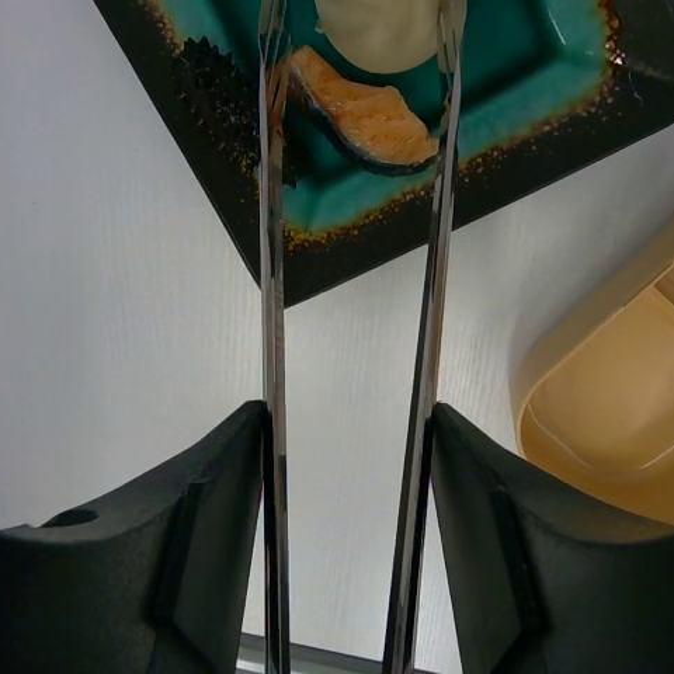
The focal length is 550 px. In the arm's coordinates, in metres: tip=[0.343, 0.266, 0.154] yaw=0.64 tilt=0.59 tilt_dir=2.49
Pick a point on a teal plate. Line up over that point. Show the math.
Teal plate: pixel (569, 80)
Where the gripper would land: (400, 298)
Error right in the picture ≈ 0.071 m
Error up in the picture ≈ 0.098 m
Picture right, in the arm's axes = (cos(yaw), sin(yaw)) = (cos(0.64), sin(0.64)) = (0.802, 0.597)
Picture up, in the arm's axes = (-sin(yaw), cos(yaw)) = (-0.597, 0.802)
Move = error right × picture right + error up × picture up = 0.071 × (0.802, 0.597) + 0.098 × (-0.597, 0.802) = (-0.002, 0.121) m
Goal = tip + move = (0.343, 0.266) + (-0.002, 0.121) = (0.341, 0.387) m
Length of the move = √((-0.002)² + 0.121²) = 0.121 m
Already lined up (within 0.02 m)? 0.121 ≥ 0.02, so no
